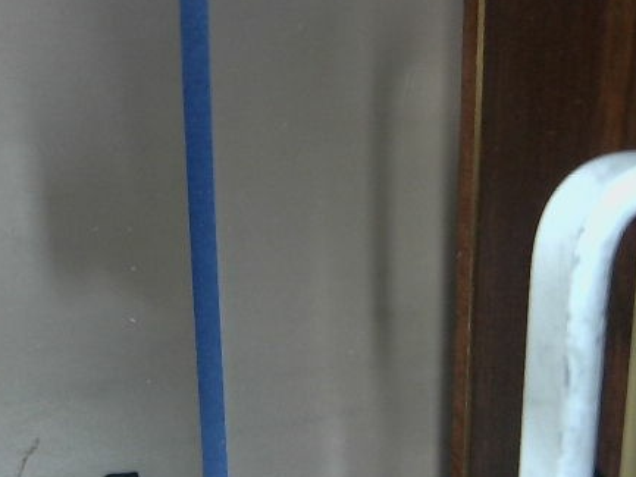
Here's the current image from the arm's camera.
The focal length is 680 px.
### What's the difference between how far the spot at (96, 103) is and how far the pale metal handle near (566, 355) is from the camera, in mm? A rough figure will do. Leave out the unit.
99

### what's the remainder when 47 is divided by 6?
The remainder is 5, since 6 times 7 is 42.

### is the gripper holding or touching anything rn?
I can't make out the gripper's fingers clearly, so there's no visible sign of it holding anything.

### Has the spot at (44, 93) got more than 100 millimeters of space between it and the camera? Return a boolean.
True

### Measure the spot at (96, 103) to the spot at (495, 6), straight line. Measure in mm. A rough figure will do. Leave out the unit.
145

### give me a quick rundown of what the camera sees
A grey surface with a blue stripe running from top to bottom fills the left and middle. On the right there's a dark brown, wood-looking section with a curved white piece in front that looks like a handle.

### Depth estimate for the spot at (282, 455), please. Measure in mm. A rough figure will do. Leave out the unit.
281

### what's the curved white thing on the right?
looks like a handle

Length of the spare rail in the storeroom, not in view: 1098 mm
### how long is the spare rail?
The spare rail is 1098 mm long.

